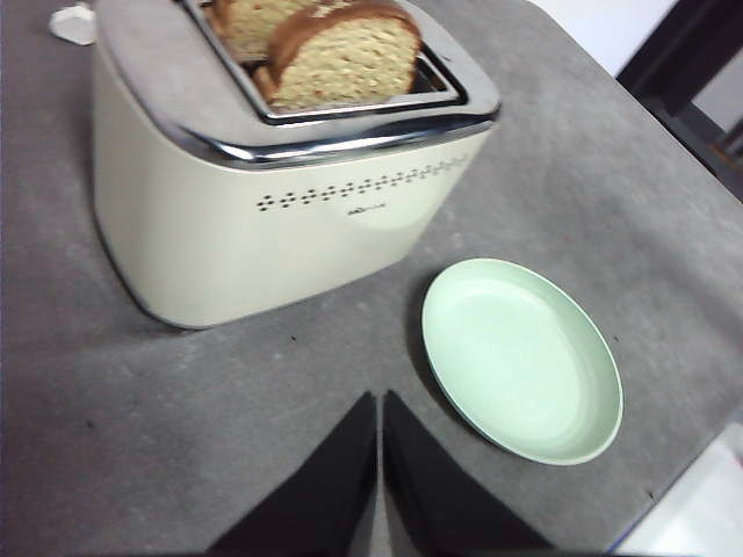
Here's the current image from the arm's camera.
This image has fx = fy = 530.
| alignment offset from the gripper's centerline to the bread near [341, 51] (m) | left by 0.022, up by 0.086 |
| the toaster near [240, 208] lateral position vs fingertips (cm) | left by 7.5 |
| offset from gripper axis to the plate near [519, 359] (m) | right by 0.128, down by 0.171 |
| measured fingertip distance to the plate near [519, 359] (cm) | 39.2 |
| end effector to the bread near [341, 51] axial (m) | 0.211 |
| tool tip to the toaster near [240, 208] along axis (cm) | 17.0 |
